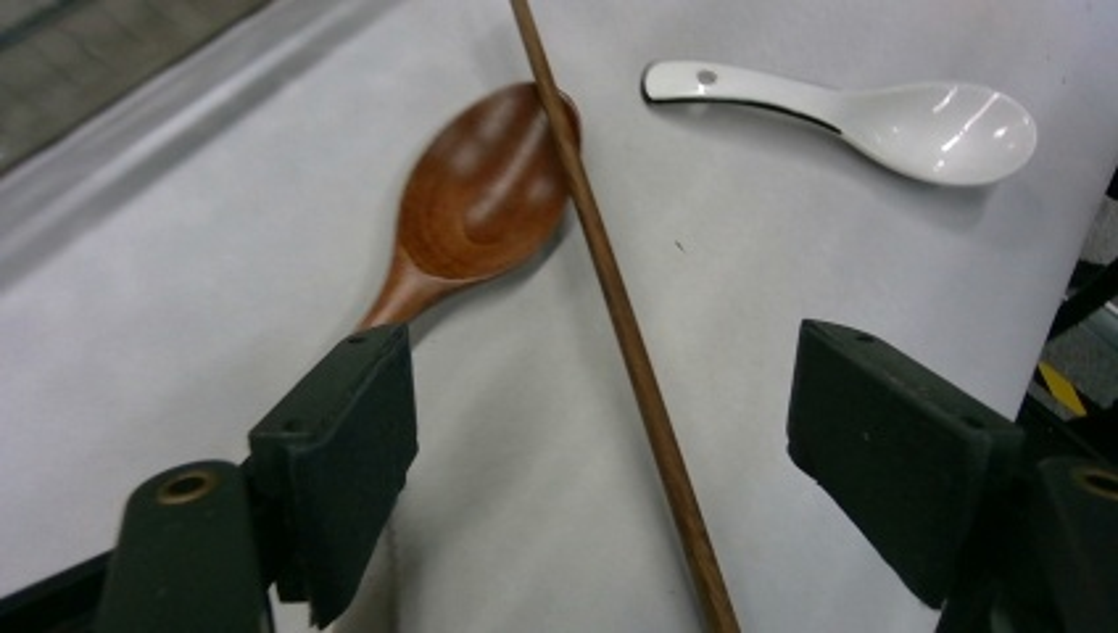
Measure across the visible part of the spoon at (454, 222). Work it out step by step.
Physical size ≈ 3.8 cm
Edges: (422, 157), (483, 280)
Size in the image = √((483 − 422)² + (280 − 157)²) = 137 px
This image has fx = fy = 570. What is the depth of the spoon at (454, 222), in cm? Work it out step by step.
Distance from the camera = focal length × physical size / size in the image = 570 × 3.8 / 137 = 15.8 cm
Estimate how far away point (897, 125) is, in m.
0.197
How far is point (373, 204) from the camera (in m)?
0.161
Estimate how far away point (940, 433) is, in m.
0.069
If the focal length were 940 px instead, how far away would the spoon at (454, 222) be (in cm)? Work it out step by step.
Distance from the camera = focal length × physical size / size in the image = 940 × 3.8 / 137 = 26.1 cm
